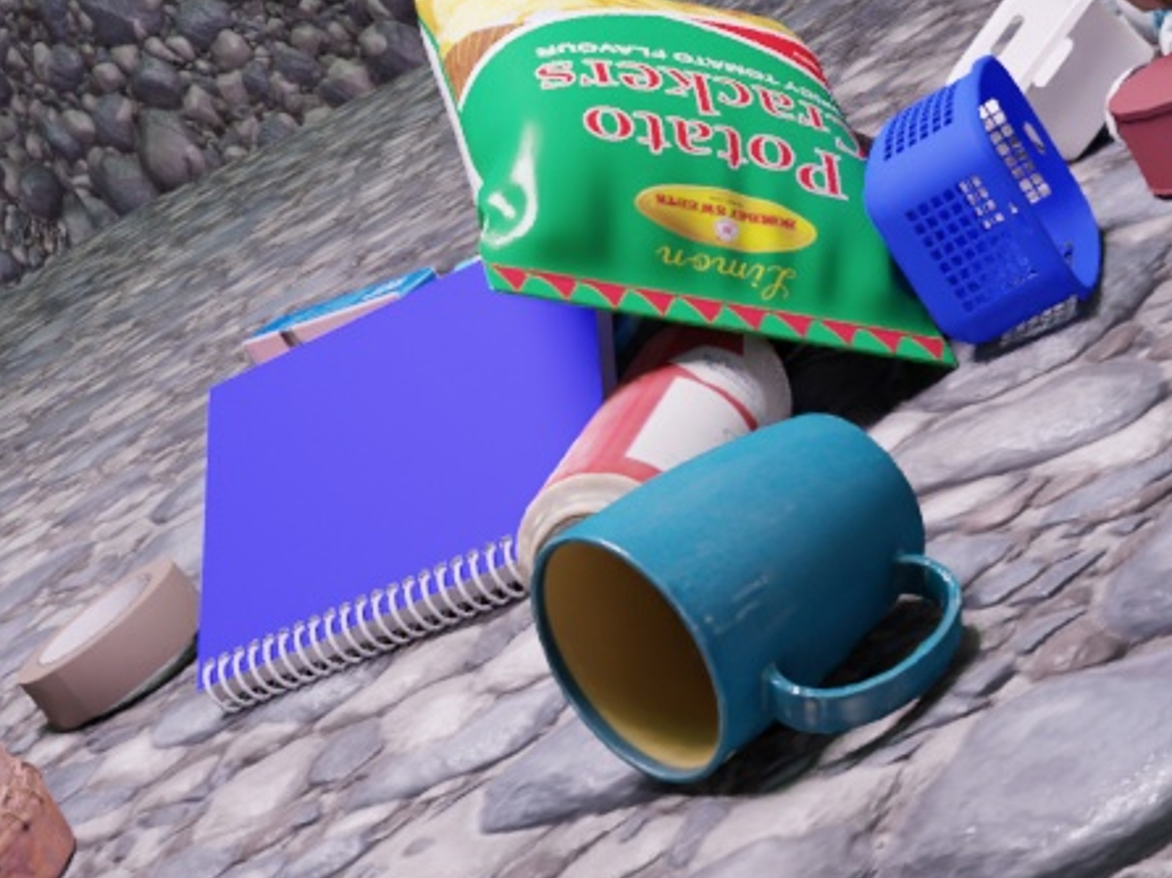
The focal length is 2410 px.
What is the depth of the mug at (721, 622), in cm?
72.2
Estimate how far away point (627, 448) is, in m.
0.86
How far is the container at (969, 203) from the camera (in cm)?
95.6
